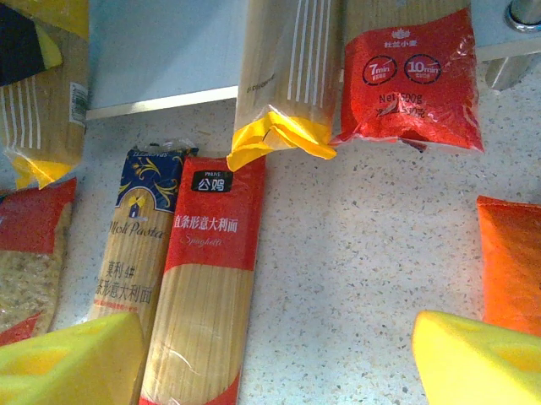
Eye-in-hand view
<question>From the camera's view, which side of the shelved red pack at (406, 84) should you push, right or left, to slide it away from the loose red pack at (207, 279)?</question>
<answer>left</answer>
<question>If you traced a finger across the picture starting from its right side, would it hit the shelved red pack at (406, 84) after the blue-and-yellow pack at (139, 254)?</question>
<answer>no</answer>
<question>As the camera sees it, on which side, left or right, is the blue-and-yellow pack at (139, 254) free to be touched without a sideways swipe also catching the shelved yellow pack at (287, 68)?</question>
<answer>left</answer>
